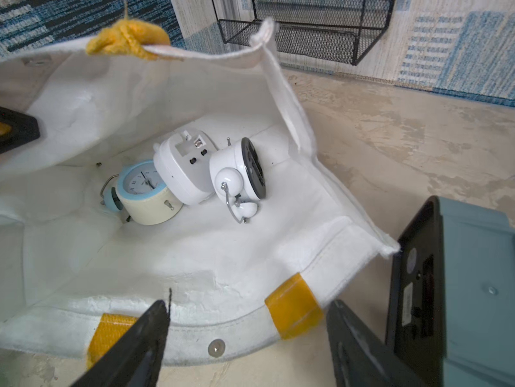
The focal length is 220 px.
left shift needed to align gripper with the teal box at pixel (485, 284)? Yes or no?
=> no
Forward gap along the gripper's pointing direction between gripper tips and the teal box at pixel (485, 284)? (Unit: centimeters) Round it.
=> 3
